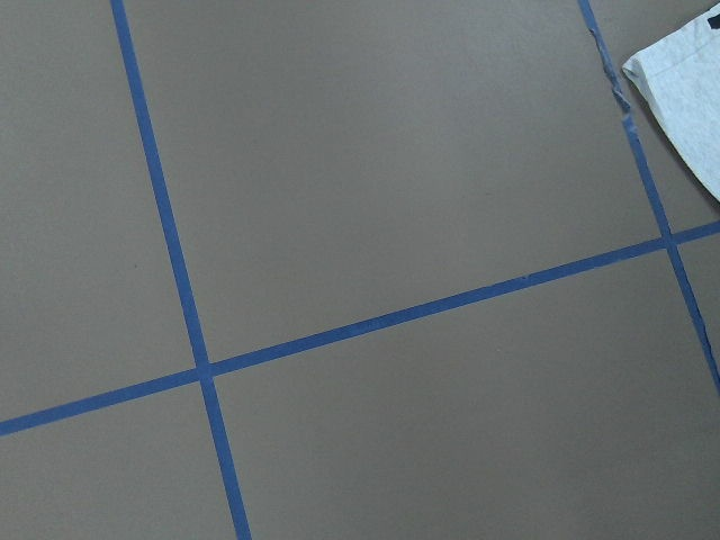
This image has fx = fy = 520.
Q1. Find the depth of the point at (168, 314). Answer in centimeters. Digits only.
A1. 40.6

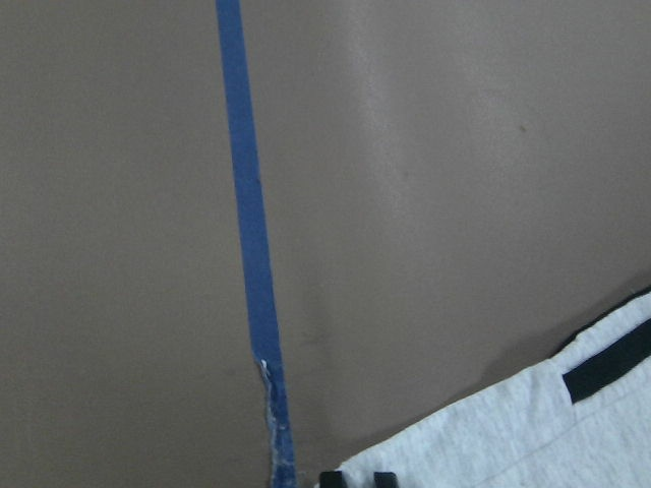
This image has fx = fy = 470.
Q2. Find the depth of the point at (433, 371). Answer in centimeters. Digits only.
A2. 17.4

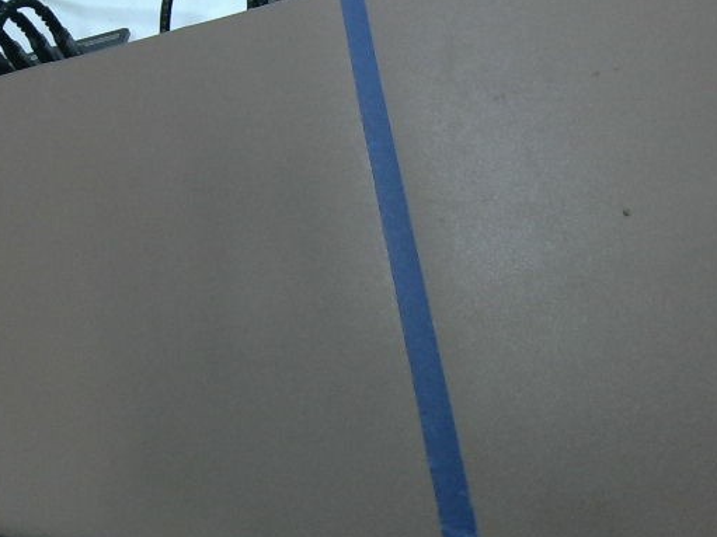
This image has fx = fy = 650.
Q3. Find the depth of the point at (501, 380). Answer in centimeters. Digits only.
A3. 20.3

